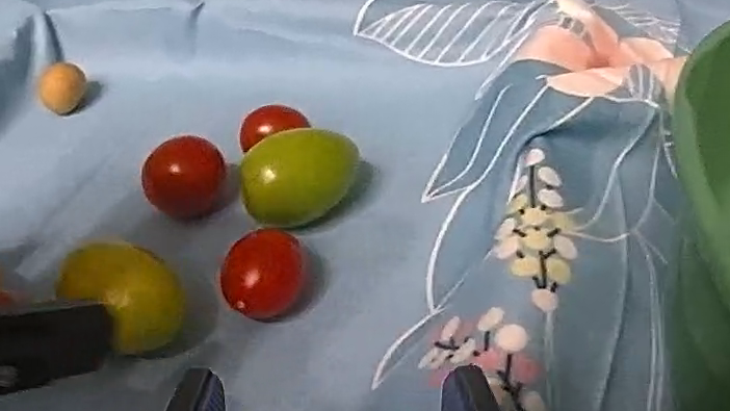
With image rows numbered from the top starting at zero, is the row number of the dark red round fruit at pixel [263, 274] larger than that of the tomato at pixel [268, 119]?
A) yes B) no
A
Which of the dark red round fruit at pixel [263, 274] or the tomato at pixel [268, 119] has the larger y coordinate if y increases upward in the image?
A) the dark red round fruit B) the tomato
B
